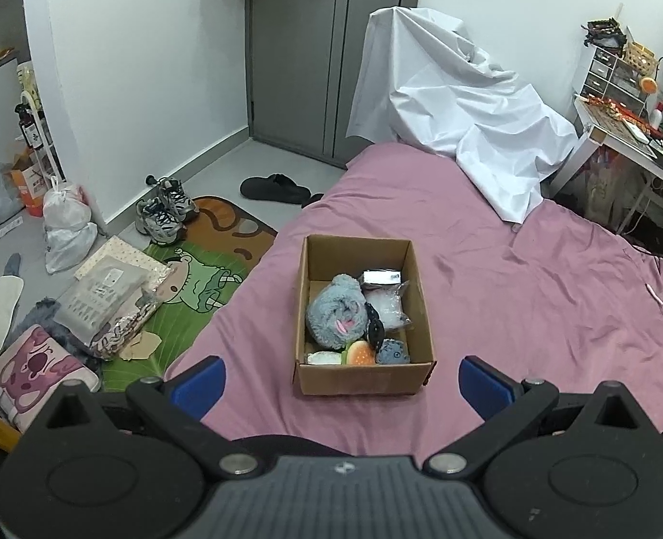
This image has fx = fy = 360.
What's farther from the viewpoint: the small blue plush seen at (393, 352) or the white sheet seen at (453, 112)?
Answer:
The white sheet
What's farther from the viewpoint: the grey door seen at (333, 49) or the burger-shaped soft toy seen at (362, 353)?
Answer:
The grey door
What's farther from the viewpoint: the grey-blue plush seen at (335, 313) or the cartoon mat seen at (194, 280)?
Answer:
The cartoon mat
What's farther from the viewpoint: the open cardboard box seen at (417, 301) or the pink bedspread seen at (539, 299)?
Answer:
The pink bedspread
What's farther from the viewpoint: the spot at (491, 143) or the spot at (42, 184)?
Answer:
The spot at (42, 184)
